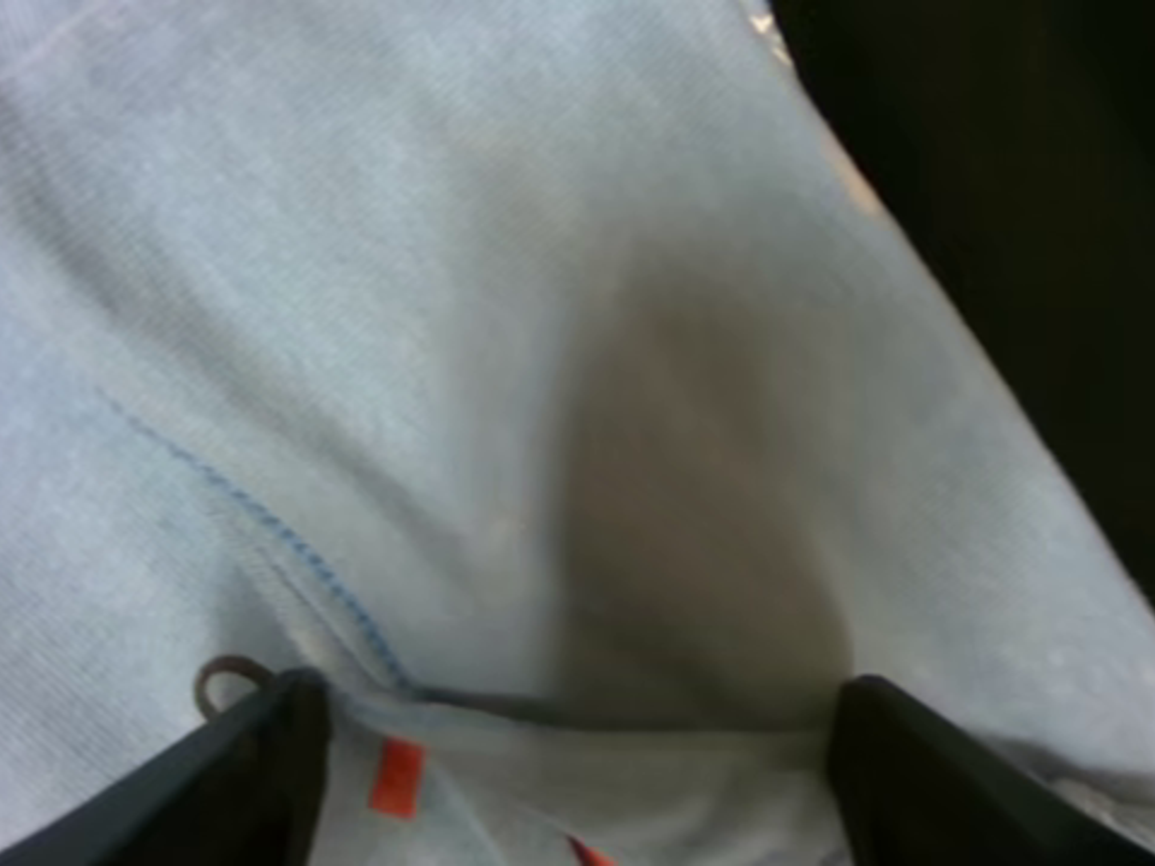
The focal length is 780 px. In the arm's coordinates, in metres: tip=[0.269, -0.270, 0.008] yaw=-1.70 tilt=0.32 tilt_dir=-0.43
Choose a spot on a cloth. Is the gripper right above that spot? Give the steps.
Cloth: at (492, 410)
Going straight down, the gripper lands at: (575, 716)
Offset right in the picture ≈ -0.010 m
Offset up in the picture ≈ 0.037 m
Picture right, in the arm's axes = (cos(yaw), sin(yaw)) = (cos(-1.70), sin(-1.70)) = (-0.129, -0.992)
Picture up, in the arm's axes = (-sin(yaw), cos(yaw)) = (0.992, -0.129)
Move = offset right · picture right + offset up · picture up = -0.010 · (-0.129, -0.992) + 0.037 · (0.992, -0.129) = (0.038, 0.005) m
New position = tip + move = (0.269, -0.270) + (0.038, 0.005) = (0.307, -0.265) m
Length of the move = √(0.038² + 0.005²) = 0.038 m
Lined up (within 0.02 m)? 0.038 ≥ 0.02, so no
